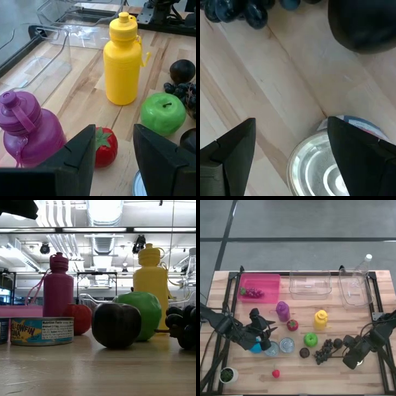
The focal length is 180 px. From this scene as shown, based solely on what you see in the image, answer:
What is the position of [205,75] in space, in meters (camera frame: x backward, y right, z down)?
(-0.200, -0.110, -0.027)

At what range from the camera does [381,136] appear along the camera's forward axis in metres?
0.147

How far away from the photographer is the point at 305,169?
135 mm

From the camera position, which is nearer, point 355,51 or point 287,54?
point 355,51

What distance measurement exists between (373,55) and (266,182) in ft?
0.584

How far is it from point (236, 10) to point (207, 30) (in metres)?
0.092

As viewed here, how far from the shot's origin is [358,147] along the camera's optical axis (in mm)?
79

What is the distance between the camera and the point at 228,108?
0.662ft

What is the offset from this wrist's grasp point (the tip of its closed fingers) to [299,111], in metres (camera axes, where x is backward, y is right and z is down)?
(-0.067, 0.003, -0.005)

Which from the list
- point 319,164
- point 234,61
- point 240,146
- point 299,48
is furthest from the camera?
point 234,61

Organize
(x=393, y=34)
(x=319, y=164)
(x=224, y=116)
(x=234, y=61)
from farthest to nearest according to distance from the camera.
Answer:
(x=224, y=116)
(x=234, y=61)
(x=319, y=164)
(x=393, y=34)

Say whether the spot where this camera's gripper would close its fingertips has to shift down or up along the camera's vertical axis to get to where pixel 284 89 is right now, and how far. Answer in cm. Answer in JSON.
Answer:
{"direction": "up", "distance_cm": 2.7}

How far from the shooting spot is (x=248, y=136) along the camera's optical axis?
8.3cm

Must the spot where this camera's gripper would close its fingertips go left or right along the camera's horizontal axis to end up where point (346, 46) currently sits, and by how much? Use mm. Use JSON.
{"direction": "right", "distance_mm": 32}

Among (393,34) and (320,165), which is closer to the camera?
(393,34)

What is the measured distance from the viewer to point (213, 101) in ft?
0.673

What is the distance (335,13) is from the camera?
0.109 meters

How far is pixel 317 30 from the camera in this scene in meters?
0.155

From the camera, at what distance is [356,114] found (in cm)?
16.1

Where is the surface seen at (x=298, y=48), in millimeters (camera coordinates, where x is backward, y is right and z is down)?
(-162, 0, -45)

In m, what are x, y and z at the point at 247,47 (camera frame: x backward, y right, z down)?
(-0.177, -0.052, -0.052)

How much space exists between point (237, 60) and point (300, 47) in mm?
71

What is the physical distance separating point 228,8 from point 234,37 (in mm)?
67

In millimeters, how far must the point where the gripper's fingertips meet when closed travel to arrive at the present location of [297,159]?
37

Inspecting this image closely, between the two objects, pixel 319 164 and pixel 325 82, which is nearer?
pixel 319 164

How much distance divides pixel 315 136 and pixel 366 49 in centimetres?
6.6

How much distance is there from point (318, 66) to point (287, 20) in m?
0.050
